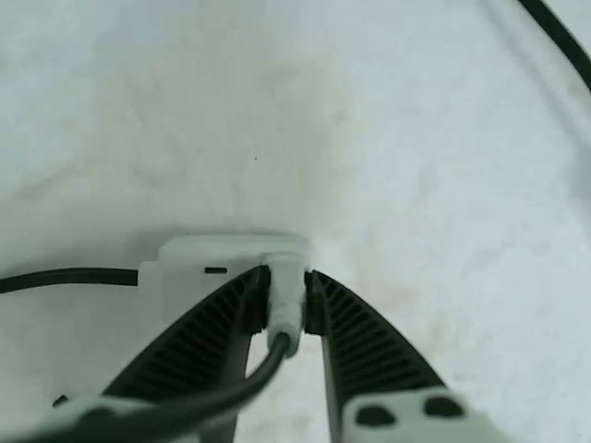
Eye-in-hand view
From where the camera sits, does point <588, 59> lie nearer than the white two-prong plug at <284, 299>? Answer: no
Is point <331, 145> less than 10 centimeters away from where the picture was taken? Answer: no
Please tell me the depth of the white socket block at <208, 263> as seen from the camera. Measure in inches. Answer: approximately 5.7 inches
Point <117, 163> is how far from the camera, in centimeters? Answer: approximately 14.5 centimeters
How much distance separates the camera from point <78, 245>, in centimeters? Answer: approximately 14.7 centimeters
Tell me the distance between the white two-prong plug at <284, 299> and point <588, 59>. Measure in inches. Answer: approximately 5.3 inches
